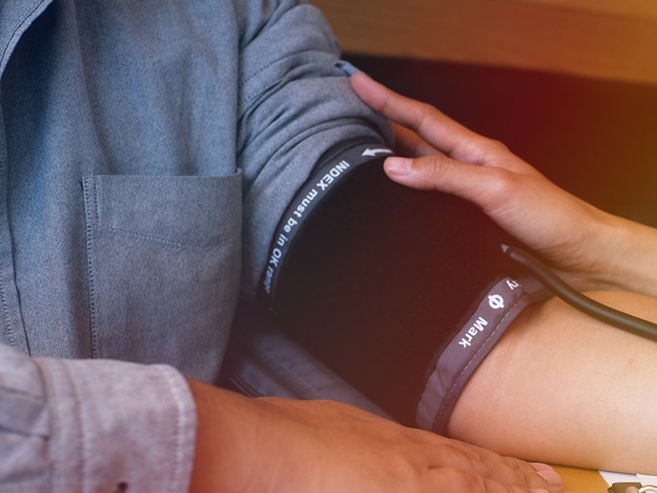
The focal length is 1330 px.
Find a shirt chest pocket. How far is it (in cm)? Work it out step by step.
Location: (164, 267)
Opposite edges: (161, 176), (165, 363)
Size in pixels = sqrt((165 - 161)**2 + (363 - 176)**2) = 187 px
Physical size ~ 11.9 cm
Distance = focal length * physical size / size in pixels = 1330 * 11.9 / 187 = 84.6 cm
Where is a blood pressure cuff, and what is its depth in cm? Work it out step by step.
Location: (391, 285)
Opposite edges: (303, 187), (472, 370)
Size in pixels = sqrt((472 - 303)**2 + (370 - 187)**2) = 249 px
Physical size ~ 16.2 cm
Distance = focal length * physical size / size in pixels = 1330 * 16.2 / 249 = 86.5 cm
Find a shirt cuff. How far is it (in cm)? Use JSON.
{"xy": [114, 460], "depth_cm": 58.1}
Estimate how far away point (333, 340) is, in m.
0.875
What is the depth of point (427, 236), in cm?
86.1
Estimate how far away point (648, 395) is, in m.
0.825
